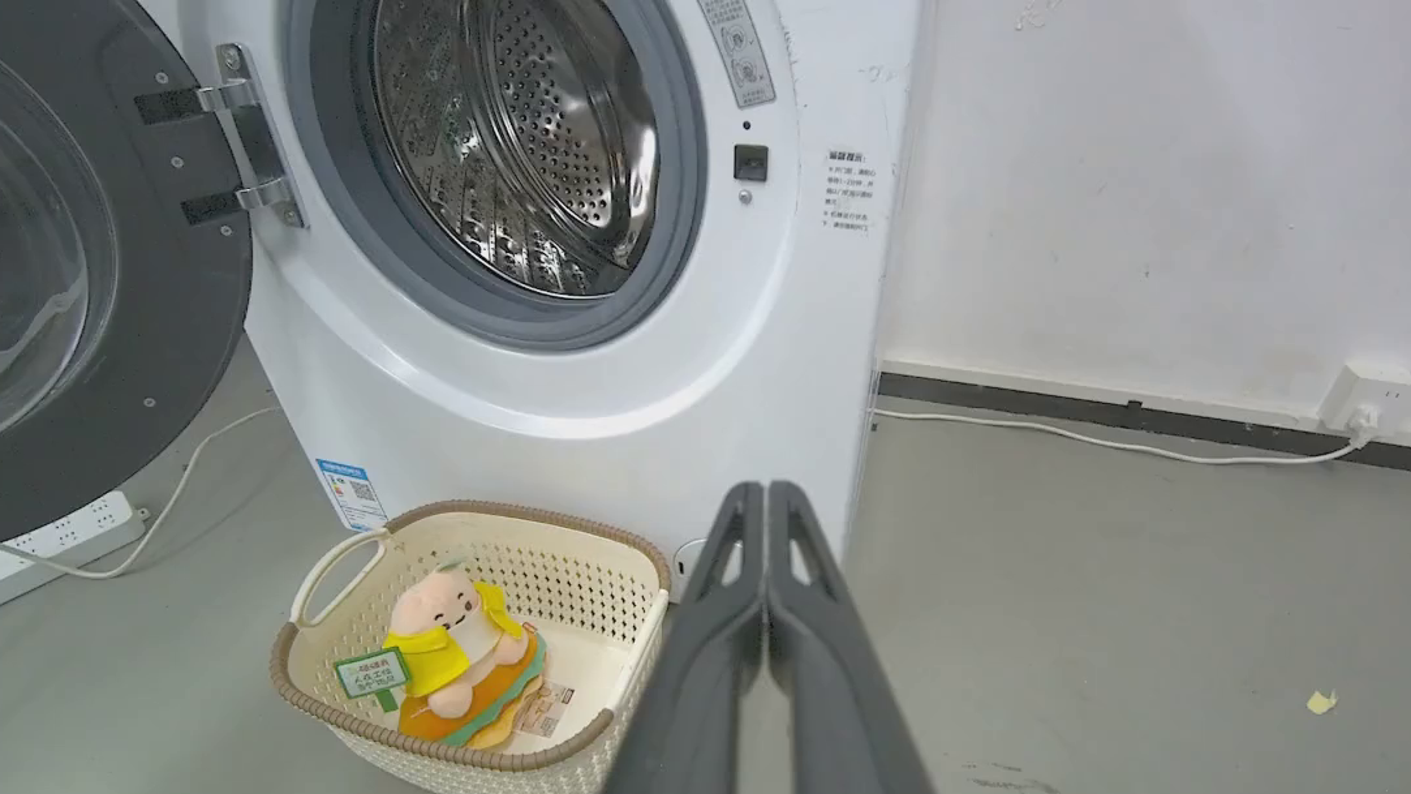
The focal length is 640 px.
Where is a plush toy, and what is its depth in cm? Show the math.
Pixel: (472, 653)
Edges: (387, 637), (541, 676)
Size in pixels = sqrt((541 - 387)^2 + (676 - 637)^2) = 159 px
Real size ≈ 14.0 cm
Depth = focal length * real size / size in pixels = 640 * 14.0 / 159 = 56.4 cm
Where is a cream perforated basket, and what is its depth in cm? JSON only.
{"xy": [581, 575], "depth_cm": 65.3}
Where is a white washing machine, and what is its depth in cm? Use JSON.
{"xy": [536, 204], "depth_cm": 54.6}
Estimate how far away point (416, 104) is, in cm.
54.3
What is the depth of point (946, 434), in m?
1.01
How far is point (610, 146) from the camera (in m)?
0.50
